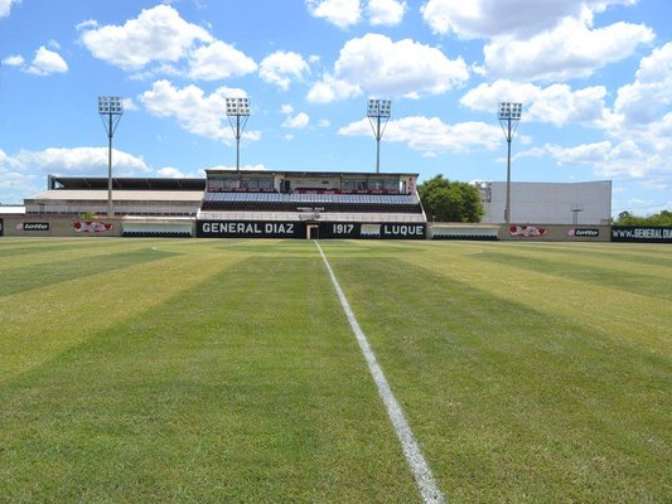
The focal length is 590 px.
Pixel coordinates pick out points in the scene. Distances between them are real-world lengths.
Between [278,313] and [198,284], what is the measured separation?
533cm

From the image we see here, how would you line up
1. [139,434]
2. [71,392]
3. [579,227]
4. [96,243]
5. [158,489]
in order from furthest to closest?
[579,227] > [96,243] > [71,392] > [139,434] > [158,489]

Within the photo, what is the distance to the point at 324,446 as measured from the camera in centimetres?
454

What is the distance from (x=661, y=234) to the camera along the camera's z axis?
6404 cm

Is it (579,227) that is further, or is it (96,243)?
(579,227)

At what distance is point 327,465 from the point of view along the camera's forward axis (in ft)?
13.8

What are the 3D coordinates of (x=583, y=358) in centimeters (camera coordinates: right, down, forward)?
(320, 138, 761)

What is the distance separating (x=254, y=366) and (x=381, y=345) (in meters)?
1.99

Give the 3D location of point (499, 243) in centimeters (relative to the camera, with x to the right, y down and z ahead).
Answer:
(1443, -72, 5177)

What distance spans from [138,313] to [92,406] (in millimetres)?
5522

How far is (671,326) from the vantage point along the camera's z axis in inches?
395

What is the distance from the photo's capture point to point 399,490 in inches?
153

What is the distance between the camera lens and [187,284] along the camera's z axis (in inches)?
611

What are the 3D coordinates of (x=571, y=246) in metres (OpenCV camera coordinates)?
(19.39, -0.46, 48.36)

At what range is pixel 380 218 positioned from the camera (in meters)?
76.5

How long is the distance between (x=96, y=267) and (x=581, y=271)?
17.2 m

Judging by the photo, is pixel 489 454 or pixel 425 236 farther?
pixel 425 236

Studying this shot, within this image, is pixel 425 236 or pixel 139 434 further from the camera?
pixel 425 236

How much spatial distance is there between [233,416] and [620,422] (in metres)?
3.43

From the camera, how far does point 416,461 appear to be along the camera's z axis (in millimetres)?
4297

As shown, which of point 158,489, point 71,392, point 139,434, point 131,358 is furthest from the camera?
point 131,358

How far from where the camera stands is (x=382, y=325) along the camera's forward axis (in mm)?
9727

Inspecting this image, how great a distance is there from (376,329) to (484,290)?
21.4ft
